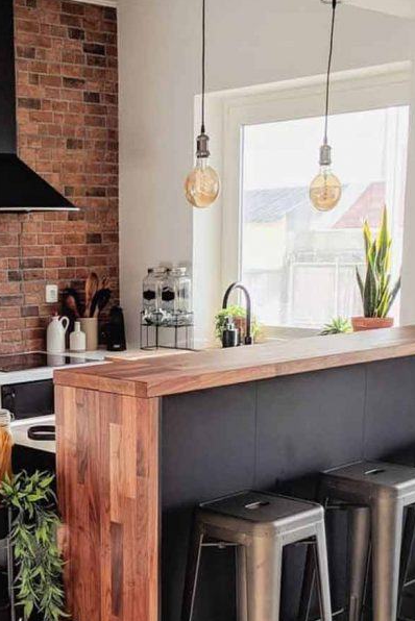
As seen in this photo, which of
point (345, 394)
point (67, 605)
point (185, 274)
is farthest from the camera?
point (185, 274)

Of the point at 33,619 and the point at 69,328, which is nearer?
the point at 33,619

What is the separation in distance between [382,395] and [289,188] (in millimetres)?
1947

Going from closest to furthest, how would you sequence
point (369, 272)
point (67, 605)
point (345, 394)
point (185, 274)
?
point (67, 605)
point (345, 394)
point (369, 272)
point (185, 274)

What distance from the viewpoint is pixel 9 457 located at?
2688 mm

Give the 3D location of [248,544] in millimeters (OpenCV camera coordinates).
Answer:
(107, 602, 2427)

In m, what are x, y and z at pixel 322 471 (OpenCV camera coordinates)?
(0.37, 0.52, 3.07)

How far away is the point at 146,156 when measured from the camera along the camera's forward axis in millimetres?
5426

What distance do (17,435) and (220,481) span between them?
748 mm

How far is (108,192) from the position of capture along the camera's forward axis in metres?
5.57

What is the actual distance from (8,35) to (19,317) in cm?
142

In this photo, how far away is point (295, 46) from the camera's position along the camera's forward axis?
4588 mm

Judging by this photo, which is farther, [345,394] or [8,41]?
[8,41]

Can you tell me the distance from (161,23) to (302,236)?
139cm

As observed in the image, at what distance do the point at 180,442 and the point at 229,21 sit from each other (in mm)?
2878

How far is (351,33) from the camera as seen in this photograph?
433cm

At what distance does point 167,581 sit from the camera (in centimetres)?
262

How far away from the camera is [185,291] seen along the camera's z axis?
5229 mm

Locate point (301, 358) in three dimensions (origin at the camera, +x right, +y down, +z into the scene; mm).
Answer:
(279, 144, 2839)

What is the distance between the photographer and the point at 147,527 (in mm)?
2430

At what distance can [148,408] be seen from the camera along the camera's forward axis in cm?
239

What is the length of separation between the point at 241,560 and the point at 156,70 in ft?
11.3

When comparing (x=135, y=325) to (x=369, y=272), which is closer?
(x=369, y=272)
